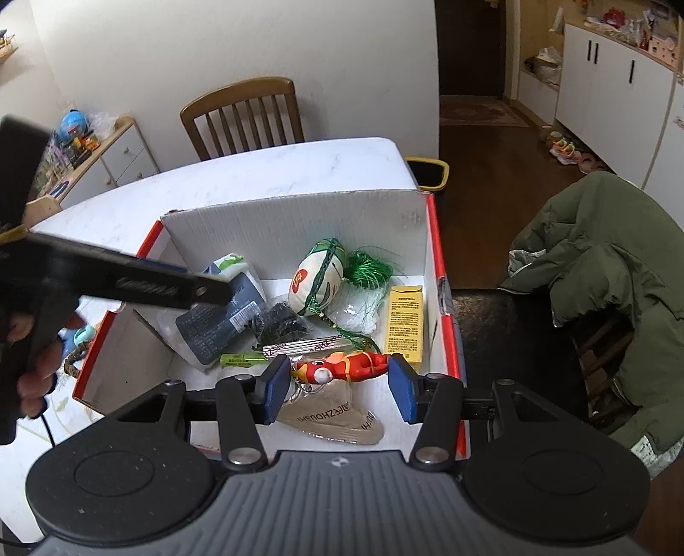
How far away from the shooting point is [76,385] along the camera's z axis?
180 millimetres

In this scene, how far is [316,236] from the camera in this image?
0.30m

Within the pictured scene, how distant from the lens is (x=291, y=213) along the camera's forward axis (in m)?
0.29

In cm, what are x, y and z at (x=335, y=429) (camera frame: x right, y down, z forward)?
(-0.3, 11.1, 23.0)

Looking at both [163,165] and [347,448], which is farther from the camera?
[163,165]

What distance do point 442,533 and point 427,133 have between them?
140.6 cm

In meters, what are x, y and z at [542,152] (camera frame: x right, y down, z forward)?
(1.403, -0.919, 1.748)

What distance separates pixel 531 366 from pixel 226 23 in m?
1.38

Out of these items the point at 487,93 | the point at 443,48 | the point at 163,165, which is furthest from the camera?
the point at 487,93

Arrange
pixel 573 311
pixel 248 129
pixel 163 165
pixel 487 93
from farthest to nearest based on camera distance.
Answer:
pixel 487 93
pixel 163 165
pixel 248 129
pixel 573 311

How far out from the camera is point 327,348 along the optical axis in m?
0.26

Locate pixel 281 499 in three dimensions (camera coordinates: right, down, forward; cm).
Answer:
(-1.0, 3.6, 4.4)

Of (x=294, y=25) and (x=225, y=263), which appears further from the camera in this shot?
(x=294, y=25)

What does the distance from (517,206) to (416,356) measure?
61.08 inches

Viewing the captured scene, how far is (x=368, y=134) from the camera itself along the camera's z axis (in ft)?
4.00

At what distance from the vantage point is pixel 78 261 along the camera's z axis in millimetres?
106

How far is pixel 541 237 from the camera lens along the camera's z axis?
1.864 ft

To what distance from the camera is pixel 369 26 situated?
0.86 meters

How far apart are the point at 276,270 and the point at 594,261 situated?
501 mm

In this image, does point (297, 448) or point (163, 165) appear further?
point (163, 165)

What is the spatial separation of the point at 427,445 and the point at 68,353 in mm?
508

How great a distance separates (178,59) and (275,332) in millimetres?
1225

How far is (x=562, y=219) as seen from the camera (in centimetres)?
49.3
